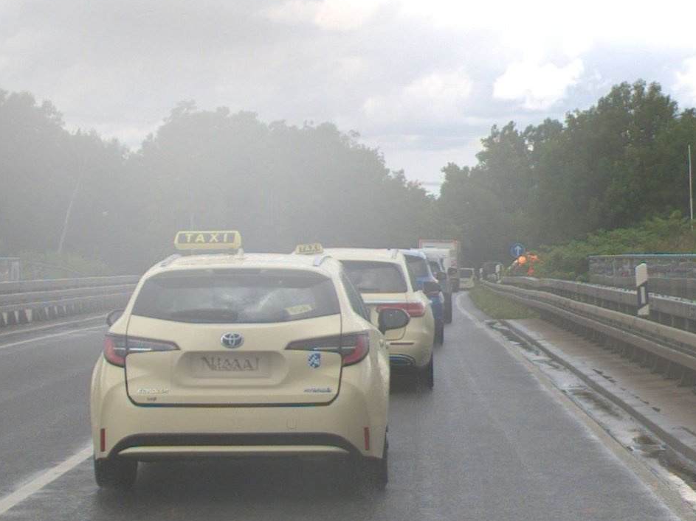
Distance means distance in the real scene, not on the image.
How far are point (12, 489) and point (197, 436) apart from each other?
5.63 ft

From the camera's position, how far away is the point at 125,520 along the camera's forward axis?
14.1m

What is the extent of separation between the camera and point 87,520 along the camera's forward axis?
1363 cm

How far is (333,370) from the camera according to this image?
46.7 feet

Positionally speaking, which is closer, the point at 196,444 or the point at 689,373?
the point at 196,444

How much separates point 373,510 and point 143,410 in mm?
1402

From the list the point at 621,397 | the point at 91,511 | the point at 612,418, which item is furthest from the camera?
the point at 621,397

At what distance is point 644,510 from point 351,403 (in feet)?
5.72

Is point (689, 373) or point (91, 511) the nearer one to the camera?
point (91, 511)

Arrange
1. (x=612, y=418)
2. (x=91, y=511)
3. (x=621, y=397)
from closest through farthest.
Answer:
(x=91, y=511) → (x=612, y=418) → (x=621, y=397)

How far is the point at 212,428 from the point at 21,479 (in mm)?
2489

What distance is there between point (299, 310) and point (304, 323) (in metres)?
0.17

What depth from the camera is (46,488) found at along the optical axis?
50.6 ft

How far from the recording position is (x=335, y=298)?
1520 cm

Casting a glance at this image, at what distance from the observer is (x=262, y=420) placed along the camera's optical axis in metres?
14.0

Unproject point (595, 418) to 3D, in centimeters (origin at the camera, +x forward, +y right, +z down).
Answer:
(2154, 212, 135)

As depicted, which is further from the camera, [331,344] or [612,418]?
[612,418]

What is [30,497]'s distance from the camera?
48.7ft

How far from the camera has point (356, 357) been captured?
14.3m

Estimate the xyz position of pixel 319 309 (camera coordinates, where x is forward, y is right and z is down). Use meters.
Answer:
(15.12, -0.17, 0.29)

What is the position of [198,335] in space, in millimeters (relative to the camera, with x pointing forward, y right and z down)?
(14261, -840, 419)

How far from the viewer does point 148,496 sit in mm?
14703

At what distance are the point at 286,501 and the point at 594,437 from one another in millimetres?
5417
